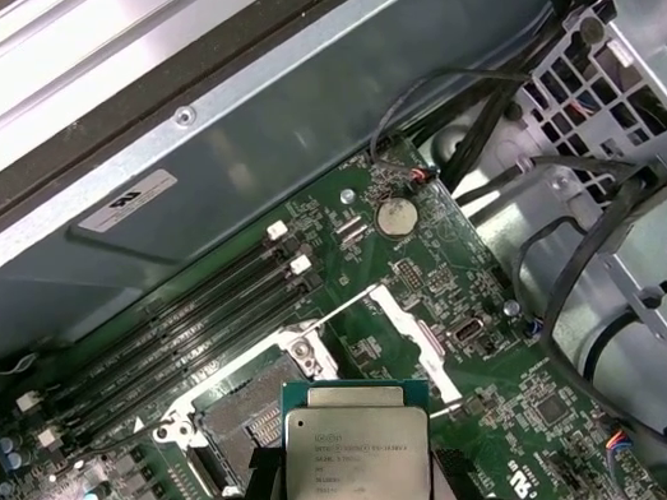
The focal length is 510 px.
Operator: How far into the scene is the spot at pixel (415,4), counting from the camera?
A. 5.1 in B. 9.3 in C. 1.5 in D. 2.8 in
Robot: A
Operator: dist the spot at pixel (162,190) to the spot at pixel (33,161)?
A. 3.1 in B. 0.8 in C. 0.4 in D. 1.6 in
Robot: D
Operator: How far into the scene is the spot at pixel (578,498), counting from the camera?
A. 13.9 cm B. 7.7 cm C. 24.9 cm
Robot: C
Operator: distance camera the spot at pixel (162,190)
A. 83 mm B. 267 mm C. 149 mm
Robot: C
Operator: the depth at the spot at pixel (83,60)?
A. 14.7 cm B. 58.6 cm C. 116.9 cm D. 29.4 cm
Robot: D
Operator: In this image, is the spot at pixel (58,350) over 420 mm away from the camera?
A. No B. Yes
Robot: A
